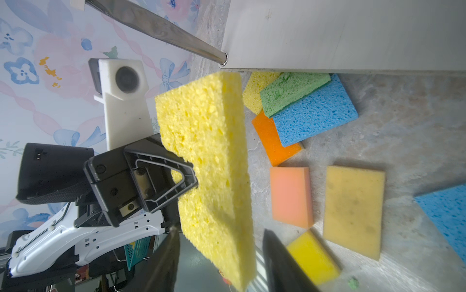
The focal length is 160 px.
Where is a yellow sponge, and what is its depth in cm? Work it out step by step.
Location: (199, 110)
Opposite edges: (197, 80), (214, 264)
Size in pixels = sqrt((214 - 197)^2 + (264 - 80)^2) = 185 px
Real size: about 11.8 cm
Depth = focal length * real size / size in pixels = 160 * 11.8 / 185 = 10.2 cm
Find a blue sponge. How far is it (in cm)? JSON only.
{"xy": [326, 110], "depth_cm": 27.3}
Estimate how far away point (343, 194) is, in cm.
25.4
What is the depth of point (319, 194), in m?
0.298
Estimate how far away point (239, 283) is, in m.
0.101
